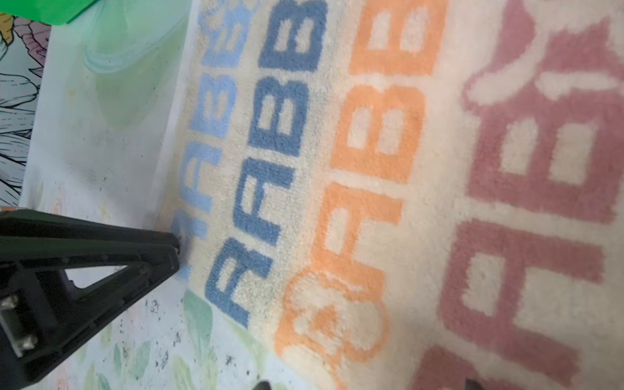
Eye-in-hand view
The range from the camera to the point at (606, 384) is 3.0 in.
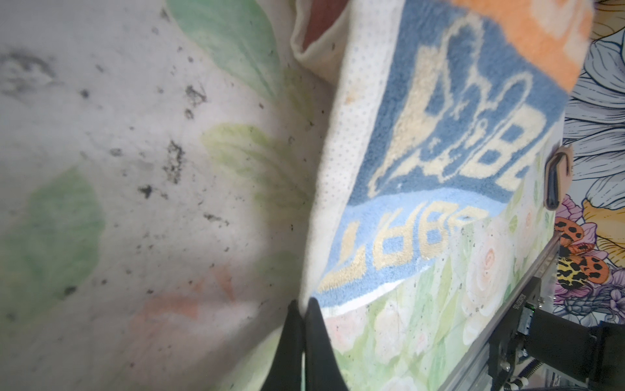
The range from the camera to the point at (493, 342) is 10.9 in.
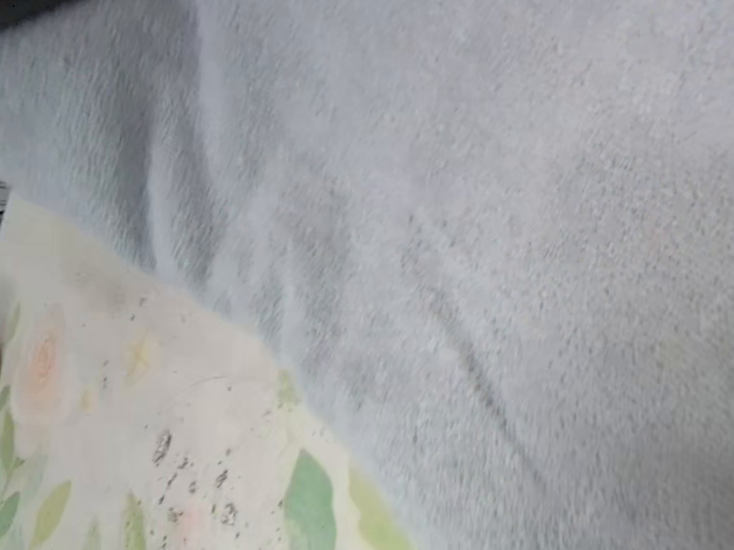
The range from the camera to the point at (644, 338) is 4.9 in.
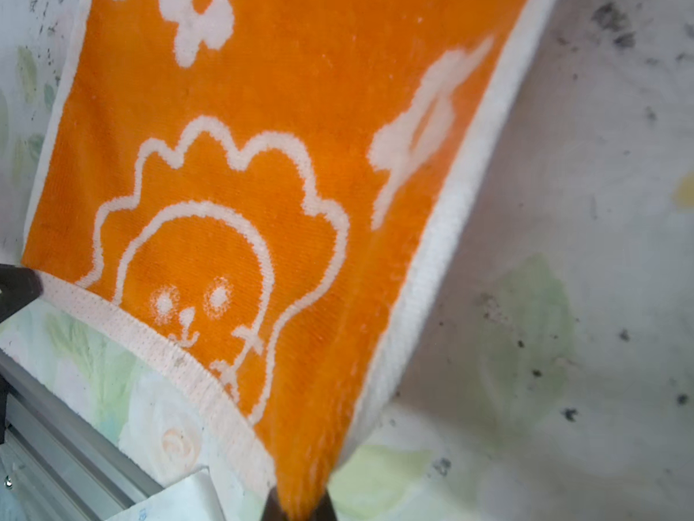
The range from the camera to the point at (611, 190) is 4.4 in.
